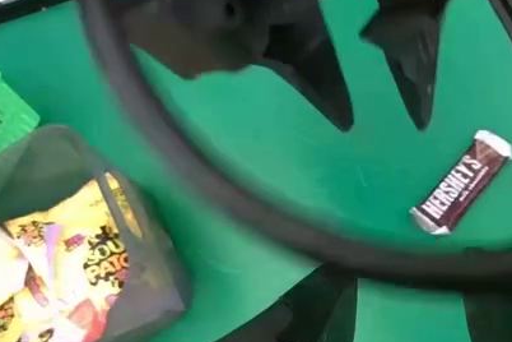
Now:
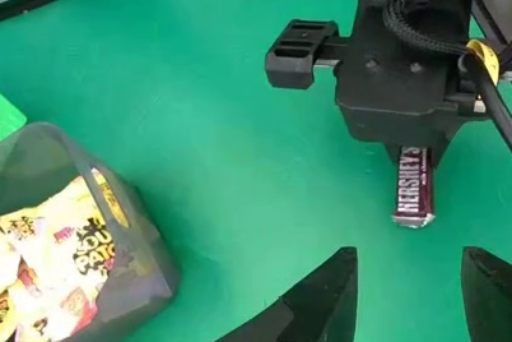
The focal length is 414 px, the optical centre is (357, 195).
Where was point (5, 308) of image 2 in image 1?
[10, 315]
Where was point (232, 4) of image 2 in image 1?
hidden
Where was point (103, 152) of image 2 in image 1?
[118, 157]
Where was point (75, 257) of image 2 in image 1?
[86, 266]
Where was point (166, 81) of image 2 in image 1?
[184, 84]
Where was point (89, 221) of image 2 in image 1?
[102, 229]
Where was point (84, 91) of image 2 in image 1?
[100, 91]
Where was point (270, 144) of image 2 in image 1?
[290, 154]
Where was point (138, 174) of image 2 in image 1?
[153, 181]
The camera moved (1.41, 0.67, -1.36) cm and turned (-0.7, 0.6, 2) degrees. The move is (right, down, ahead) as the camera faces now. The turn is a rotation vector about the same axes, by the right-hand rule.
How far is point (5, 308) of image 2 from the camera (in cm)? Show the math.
Same point in image 1: (10, 315)
Lens distortion: too large to triangulate
Depth ~ 30.0 cm
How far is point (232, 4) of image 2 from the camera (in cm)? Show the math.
Same point in image 1: hidden, so can't triangulate
Depth ~ 39.7 cm
